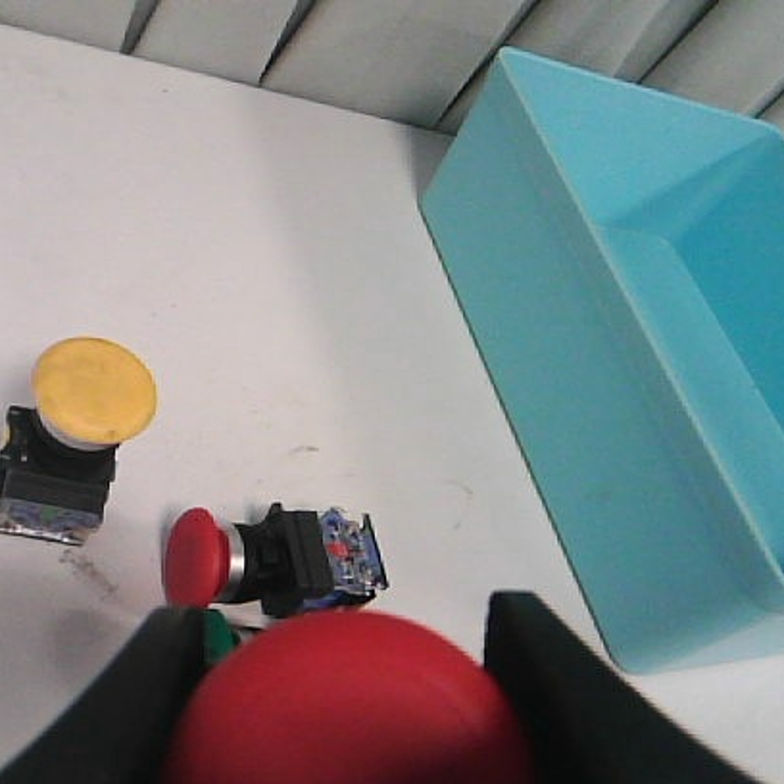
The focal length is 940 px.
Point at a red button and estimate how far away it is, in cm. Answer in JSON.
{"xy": [344, 769], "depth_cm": 8.9}
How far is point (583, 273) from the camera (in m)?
0.416
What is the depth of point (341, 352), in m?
0.442
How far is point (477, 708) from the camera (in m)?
0.094
